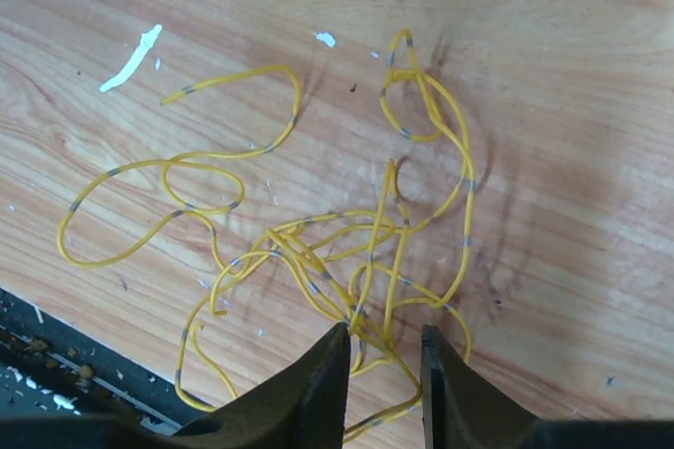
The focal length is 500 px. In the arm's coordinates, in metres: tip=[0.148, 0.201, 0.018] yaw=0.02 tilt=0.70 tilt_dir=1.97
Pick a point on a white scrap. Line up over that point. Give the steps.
White scrap: pixel (148, 37)
Spot straight below the gripper: (394, 330)
Error right in the picture ≈ -0.084 m
Error up in the picture ≈ 0.091 m
Picture right, in the arm's axes = (cos(yaw), sin(yaw)) = (cos(0.02), sin(0.02)) = (1.000, 0.020)
Picture up, in the arm's axes = (-sin(yaw), cos(yaw)) = (-0.020, 1.000)
Move = error right × picture right + error up × picture up = -0.084 × (1.000, 0.020) + 0.091 × (-0.020, 1.000) = (-0.086, 0.089) m
Target = tip + move = (0.148, 0.201) + (-0.086, 0.089) = (0.062, 0.290) m
Distance to move = √((-0.086)² + 0.089²) = 0.124 m
Lined up before moving (within 0.02 m)? 0.124 ≥ 0.02, so no
